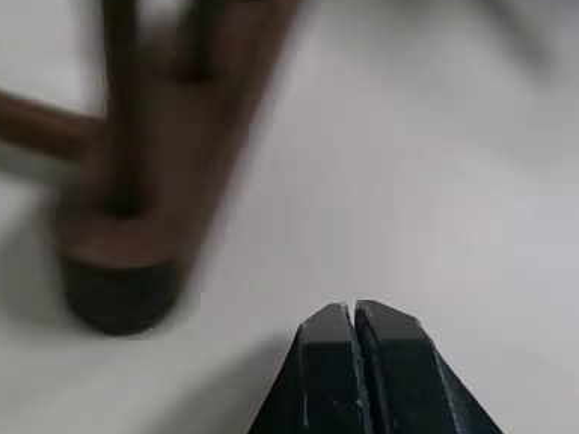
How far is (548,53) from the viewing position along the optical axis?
0.721ft

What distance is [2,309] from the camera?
0.350 feet

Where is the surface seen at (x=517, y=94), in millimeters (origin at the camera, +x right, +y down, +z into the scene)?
(74, -40, 197)

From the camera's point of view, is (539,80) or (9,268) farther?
(539,80)

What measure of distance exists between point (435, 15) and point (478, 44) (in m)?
0.02

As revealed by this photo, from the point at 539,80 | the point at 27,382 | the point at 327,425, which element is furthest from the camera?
the point at 539,80

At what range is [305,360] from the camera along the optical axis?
7.2cm

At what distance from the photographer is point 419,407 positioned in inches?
2.57

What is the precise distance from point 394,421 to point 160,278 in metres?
0.05

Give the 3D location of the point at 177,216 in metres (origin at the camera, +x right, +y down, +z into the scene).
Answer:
(-0.019, 0.000, 0.102)

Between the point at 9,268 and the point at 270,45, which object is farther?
the point at 270,45

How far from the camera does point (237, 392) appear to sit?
0.10 meters

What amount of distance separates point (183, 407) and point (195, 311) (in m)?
0.02

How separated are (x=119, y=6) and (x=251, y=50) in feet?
0.21

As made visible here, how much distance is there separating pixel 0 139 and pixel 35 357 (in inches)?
2.05

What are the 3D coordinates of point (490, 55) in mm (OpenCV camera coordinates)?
(70, -56, 211)

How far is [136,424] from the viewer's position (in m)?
0.10

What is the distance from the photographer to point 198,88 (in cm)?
12.3

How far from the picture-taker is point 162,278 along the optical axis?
102 mm

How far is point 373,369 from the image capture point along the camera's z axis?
0.233 feet

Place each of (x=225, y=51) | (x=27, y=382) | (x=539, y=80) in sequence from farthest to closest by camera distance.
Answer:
(x=539, y=80)
(x=225, y=51)
(x=27, y=382)

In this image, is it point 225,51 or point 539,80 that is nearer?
point 225,51

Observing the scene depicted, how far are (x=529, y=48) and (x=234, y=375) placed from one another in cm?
17.4
